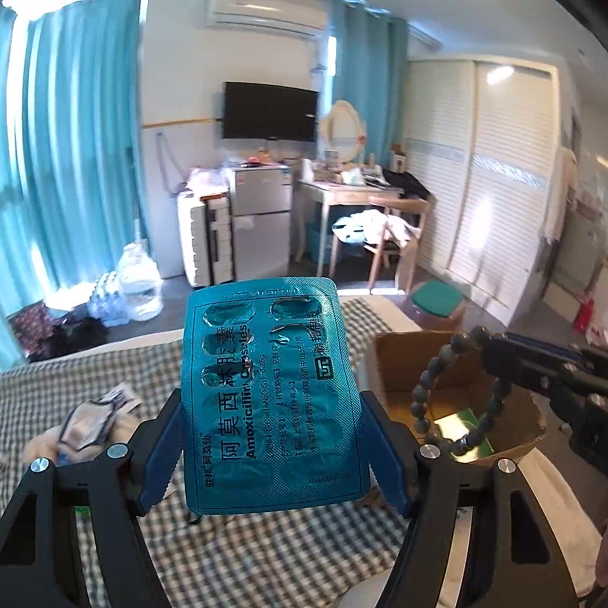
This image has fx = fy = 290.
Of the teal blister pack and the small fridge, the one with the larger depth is the small fridge.
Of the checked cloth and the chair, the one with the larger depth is the chair.
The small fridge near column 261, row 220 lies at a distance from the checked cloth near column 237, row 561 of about 175.4cm.
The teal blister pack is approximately 6.4cm in width.
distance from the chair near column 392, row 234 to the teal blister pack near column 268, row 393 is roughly 176.9cm
